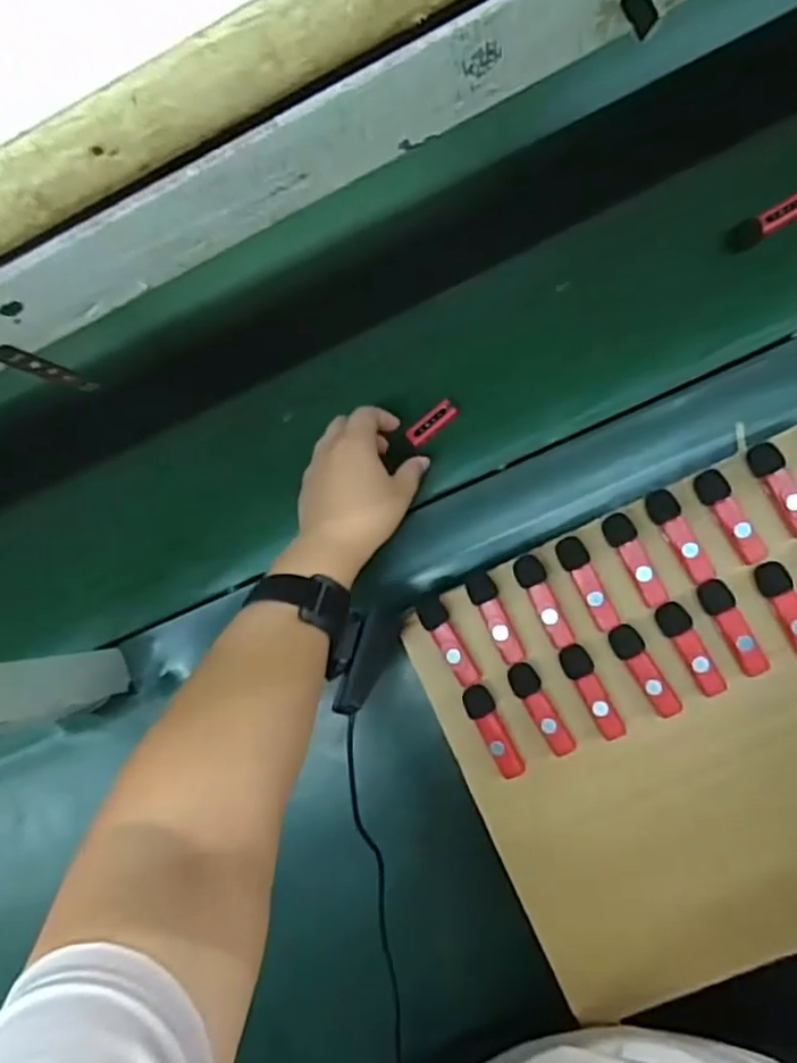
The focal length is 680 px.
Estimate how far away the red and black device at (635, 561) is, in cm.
45.0
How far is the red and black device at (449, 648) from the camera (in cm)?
46.6
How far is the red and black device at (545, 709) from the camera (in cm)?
45.5
